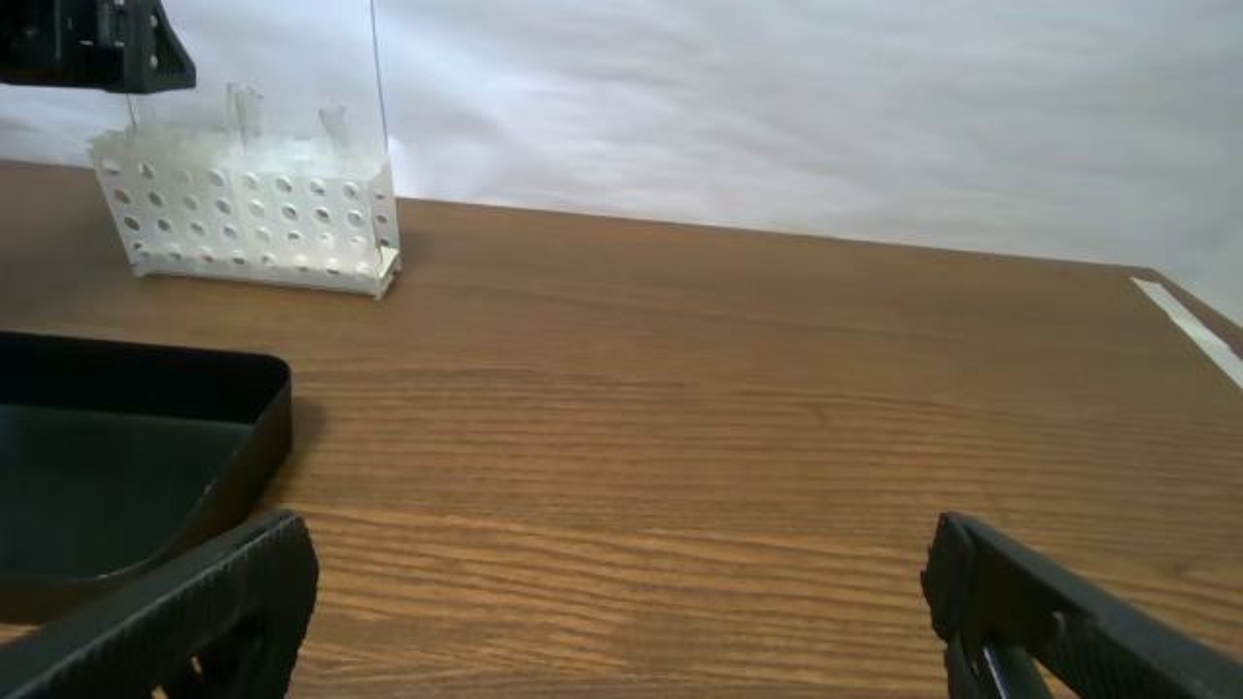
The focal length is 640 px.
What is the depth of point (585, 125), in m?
0.575
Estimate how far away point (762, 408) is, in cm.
40.2
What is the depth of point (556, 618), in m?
0.268
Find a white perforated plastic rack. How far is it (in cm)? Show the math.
Position in the image: (247, 204)
Endpoints: (98, 172), (394, 199)
Apparent size = sqrt((394 - 98)^2 + (199 - 172)^2) = 297 px
Real size: about 18.6 cm
Distance = focal length * real size / apparent size = 640 * 18.6 / 297 = 40.1 cm
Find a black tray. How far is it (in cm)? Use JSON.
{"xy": [144, 426], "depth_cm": 33.2}
